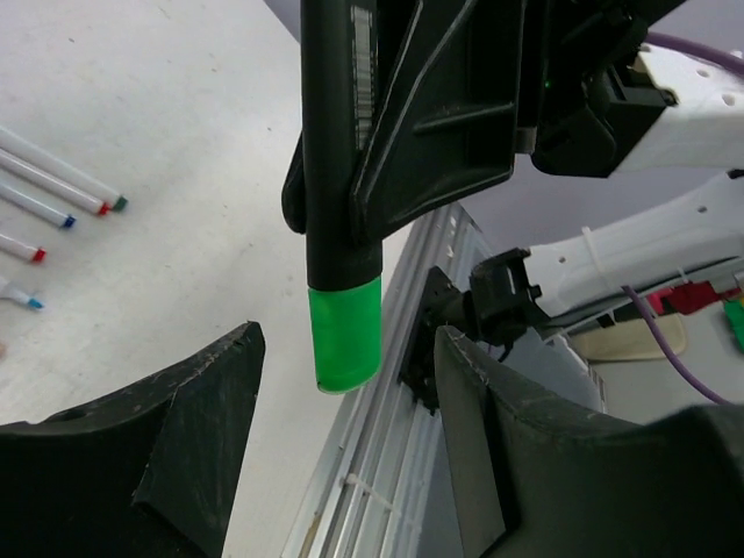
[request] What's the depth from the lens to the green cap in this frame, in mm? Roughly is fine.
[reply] 125 millimeters
